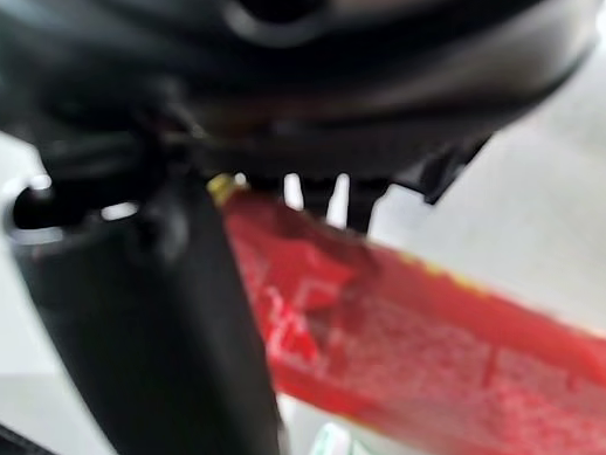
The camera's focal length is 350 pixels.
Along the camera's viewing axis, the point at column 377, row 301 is 9.1 centimeters out.
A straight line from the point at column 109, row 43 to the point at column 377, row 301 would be 7.5 centimeters long.
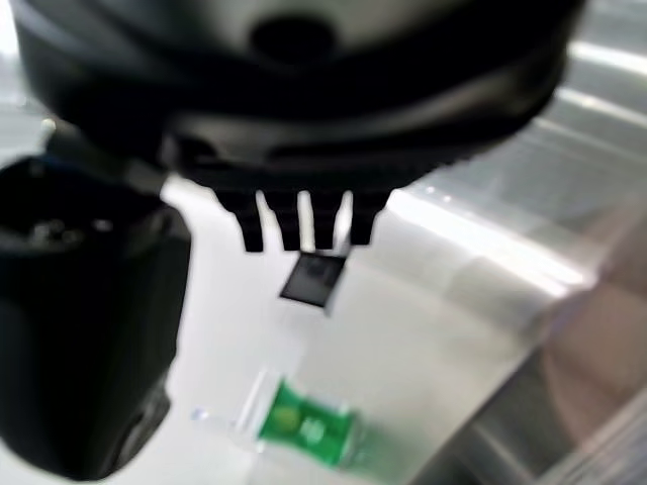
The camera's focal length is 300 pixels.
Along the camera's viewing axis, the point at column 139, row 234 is 6.2 centimeters out.
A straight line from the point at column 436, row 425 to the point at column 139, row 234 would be 21.4 centimeters long.
